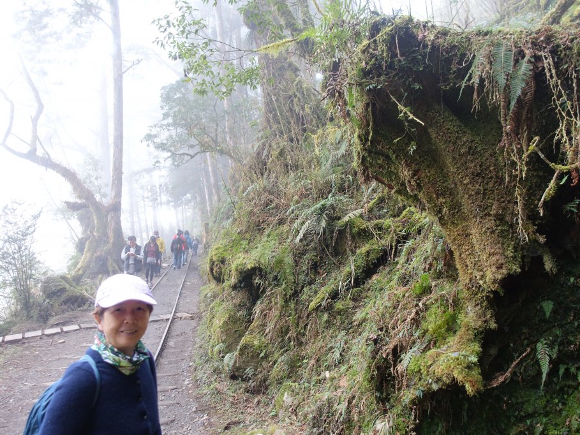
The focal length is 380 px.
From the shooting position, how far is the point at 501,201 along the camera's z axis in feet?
10.5

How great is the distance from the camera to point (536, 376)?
2957 mm

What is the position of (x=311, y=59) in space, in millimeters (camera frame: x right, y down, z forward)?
(351, -2673, 6485)

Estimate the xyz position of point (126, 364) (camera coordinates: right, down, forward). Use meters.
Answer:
(-0.83, 0.74, 1.90)

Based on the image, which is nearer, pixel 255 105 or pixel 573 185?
pixel 573 185

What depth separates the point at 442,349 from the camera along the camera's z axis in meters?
3.17

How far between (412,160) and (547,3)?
179 inches

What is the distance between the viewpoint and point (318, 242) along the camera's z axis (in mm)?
6489

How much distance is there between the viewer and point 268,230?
839 centimetres

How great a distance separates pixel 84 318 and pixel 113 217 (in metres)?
9.44

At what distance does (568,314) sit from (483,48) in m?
2.16

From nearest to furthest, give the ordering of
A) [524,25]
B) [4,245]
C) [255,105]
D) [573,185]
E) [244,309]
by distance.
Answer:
[573,185] → [524,25] → [244,309] → [4,245] → [255,105]

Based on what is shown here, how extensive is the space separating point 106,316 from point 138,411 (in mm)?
504

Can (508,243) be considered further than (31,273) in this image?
No

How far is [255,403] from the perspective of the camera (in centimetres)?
587

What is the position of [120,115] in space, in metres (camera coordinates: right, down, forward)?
(-9.94, -6.01, 22.10)

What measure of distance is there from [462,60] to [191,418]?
6.11 meters

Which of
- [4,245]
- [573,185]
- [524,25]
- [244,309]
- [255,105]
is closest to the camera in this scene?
[573,185]

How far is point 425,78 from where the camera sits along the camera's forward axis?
3476mm

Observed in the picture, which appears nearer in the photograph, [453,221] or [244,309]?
[453,221]

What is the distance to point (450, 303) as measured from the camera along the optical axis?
11.2 ft

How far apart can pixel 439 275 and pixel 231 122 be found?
15.6 meters

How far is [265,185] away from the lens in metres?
10.2
